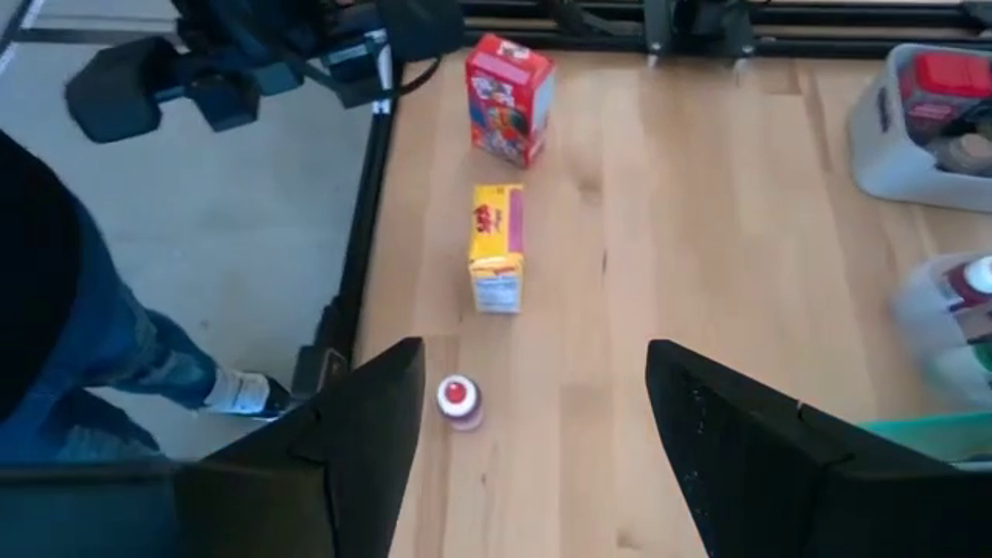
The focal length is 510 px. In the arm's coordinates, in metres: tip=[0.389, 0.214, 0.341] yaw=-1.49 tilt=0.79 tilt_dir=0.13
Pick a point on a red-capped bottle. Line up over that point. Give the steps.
Red-capped bottle: at (458, 402)
Going straight down, the gripper lands at: (527, 471)
Gap right in the image ≈ -0.049 m
Gap up in the image ≈ 0.039 m
Image right, in the arm's axes = (cos(yaw), sin(yaw)) = (cos(-1.49), sin(-1.49)) = (0.081, -0.997)
Image up, in the arm's axes = (-sin(yaw), cos(yaw)) = (0.997, 0.081)
Move = gap right × image right + gap up × image up = -0.049 × (0.081, -0.997) + 0.039 × (0.997, 0.081) = (0.035, 0.052) m
Goal = tip + move = (0.389, 0.214) + (0.035, 0.052) = (0.424, 0.266) m
Distance to move = √(0.035² + 0.052²) = 0.063 m
Lined up before moving (within 0.02 m)? 0.063 ≥ 0.02, so no
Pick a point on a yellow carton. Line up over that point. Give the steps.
Yellow carton: at (496, 250)
Going straight down, the gripper lands at: (527, 471)
Gap right in the image ≈ -0.020 m
Gap up in the image ≈ 0.145 m
Image right, in the arm's axes = (cos(yaw), sin(yaw)) = (cos(-1.49), sin(-1.49)) = (0.081, -0.997)
Image up, in the arm's axes = (-sin(yaw), cos(yaw)) = (0.997, 0.081)
Move = gap right × image right + gap up × image up = -0.020 × (0.081, -0.997) + 0.145 × (0.997, 0.081) = (0.143, 0.032) m
Goal = tip + move = (0.389, 0.214) + (0.143, 0.032) = (0.532, 0.246) m
Distance to move = √(0.143² + 0.032²) = 0.147 m
Lined up before moving (within 0.02 m)? 0.147 ≥ 0.02, so no
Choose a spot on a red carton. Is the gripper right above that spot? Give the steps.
Red carton: at (510, 96)
Going straight down, the gripper lands at: (527, 471)
Gap right in the image ≈ -0.008 m
Gap up in the image ≈ 0.315 m
Image right, in the arm's axes = (cos(yaw), sin(yaw)) = (cos(-1.49), sin(-1.49)) = (0.081, -0.997)
Image up, in the arm's axes = (-sin(yaw), cos(yaw)) = (0.997, 0.081)
Move = gap right × image right + gap up × image up = -0.008 × (0.081, -0.997) + 0.315 × (0.997, 0.081) = (0.313, 0.033) m
Goal = tip + move = (0.389, 0.214) + (0.313, 0.033) = (0.702, 0.247) m
Distance to move = √(0.313² + 0.033²) = 0.315 m
Lined up (within 0.02 m)? 0.315 ≥ 0.02, so no
